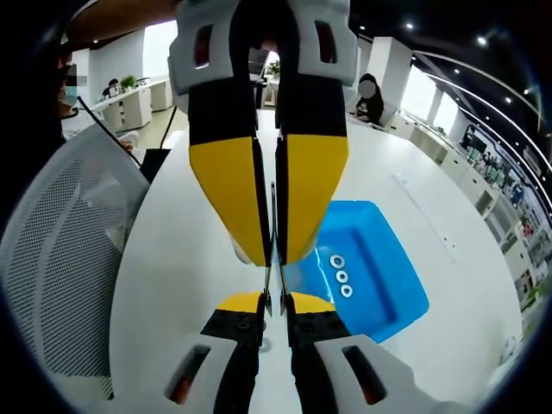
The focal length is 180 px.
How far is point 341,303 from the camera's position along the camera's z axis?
17.6 centimetres

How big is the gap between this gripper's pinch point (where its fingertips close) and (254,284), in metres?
0.07

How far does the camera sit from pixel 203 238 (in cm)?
21.6

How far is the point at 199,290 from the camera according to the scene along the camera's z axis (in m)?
0.17

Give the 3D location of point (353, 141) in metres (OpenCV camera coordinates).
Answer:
(0.258, -0.234, 0.550)

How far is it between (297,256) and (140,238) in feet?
0.76

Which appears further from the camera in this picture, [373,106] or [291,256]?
[373,106]

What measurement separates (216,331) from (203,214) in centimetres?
20.4

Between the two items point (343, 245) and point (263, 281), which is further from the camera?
point (343, 245)

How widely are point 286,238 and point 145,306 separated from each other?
0.614 ft

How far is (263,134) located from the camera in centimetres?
47.1

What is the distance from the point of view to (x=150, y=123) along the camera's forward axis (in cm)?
238.0

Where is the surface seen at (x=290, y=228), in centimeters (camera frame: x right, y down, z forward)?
(0.5, 0.6, 6.3)

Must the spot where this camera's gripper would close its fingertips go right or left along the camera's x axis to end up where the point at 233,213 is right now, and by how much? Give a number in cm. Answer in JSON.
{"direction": "left", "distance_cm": 1.8}

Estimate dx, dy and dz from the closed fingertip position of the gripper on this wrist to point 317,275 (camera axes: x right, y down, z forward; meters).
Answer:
(0.043, 0.014, 0.074)

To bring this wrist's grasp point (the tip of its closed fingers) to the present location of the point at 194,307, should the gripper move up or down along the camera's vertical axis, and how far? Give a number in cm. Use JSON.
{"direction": "down", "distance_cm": 3.7}

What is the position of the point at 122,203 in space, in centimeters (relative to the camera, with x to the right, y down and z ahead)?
(-24.5, -1.1, 21.1)

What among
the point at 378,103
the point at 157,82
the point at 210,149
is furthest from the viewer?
the point at 157,82

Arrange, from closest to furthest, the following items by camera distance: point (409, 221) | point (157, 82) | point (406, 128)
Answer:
point (409, 221) → point (406, 128) → point (157, 82)

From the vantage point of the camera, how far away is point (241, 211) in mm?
59

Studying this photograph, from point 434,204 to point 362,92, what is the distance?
6.252 ft

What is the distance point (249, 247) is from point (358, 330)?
0.18m

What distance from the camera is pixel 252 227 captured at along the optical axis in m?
0.06

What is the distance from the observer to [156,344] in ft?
0.37

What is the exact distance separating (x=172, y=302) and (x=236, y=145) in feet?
0.59

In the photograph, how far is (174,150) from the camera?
0.36m

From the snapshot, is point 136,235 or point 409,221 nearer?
point 136,235
